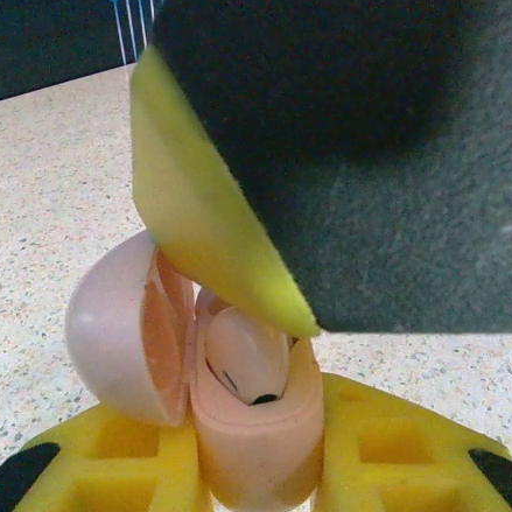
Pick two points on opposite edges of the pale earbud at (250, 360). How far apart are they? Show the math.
Real size: about 1.3 cm
Edge pixels: (206, 338), (286, 379)
Size in the image = sqrt((286 - 206)^2 + (379 - 338)^2) = 90 px
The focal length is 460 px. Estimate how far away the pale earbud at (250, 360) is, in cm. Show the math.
Depth = focal length * real size / size in the image = 460 * 1.3 / 90 = 6.6 cm
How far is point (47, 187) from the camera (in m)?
0.373
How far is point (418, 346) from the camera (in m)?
0.254
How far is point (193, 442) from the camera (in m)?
0.062
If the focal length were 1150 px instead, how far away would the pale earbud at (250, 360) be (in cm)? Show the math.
Depth = focal length * real size / size in the image = 1150 * 1.3 / 90 = 16.6 cm
